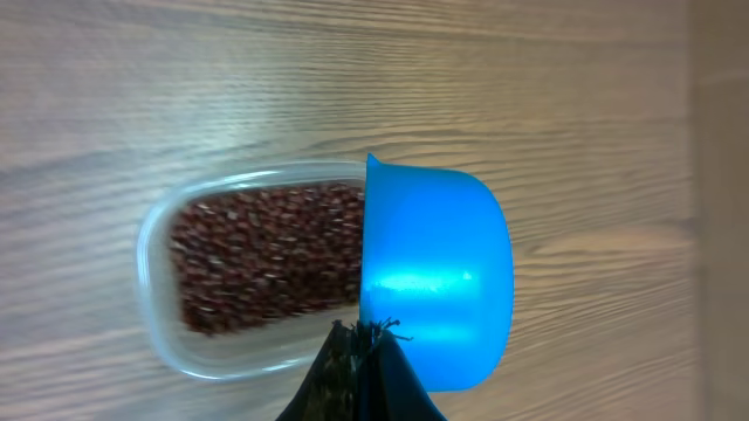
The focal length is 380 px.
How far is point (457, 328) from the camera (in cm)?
10.5
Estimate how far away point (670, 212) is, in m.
0.449
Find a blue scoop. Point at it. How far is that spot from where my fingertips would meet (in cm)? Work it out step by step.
Where the fingertips would meet: at (370, 347), depth ≈ 9.5 cm
Blue scoop: at (438, 253), depth ≈ 10.7 cm
Ahead = object depth − fingertip depth = 10.7 − 9.5 = 1.2 cm
Right of the fingertips ≈ 1.9 cm
Down from the fingertips ≈ -2.2 cm
Distance = √(ahead² + right² + down²) = √(1.2² + 1.9² + (-2.2)²) = 3.1 cm
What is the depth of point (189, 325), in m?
0.228
